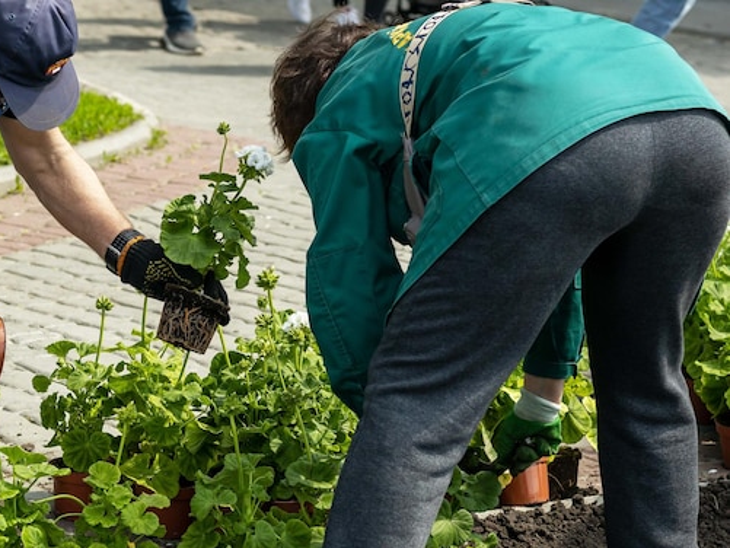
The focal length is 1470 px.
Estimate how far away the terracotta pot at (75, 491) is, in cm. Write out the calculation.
Opposite edges: (72, 471), (72, 515)
True span ≈ 11.0 cm
Span in the image = 515 - 471 = 44 px
Depth = focal length · true span / span in the image = 1470 · 11.0 / 44 = 367.5 cm
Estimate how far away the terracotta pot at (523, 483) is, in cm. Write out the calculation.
Opposite edges: (501, 494), (549, 494)
True span ≈ 12.8 cm
Span in the image = 549 - 501 = 48 px
Depth = focal length · true span / span in the image = 1470 · 12.8 / 48 = 392.0 cm
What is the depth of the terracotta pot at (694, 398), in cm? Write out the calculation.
Opposite edges: (685, 371), (702, 425)
True span ≈ 18.0 cm
Span in the image = √((702 - 685)² + (425 - 371)²) = 57 px
Depth = focal length · true span / span in the image = 1470 · 18.0 / 57 = 464.2 cm
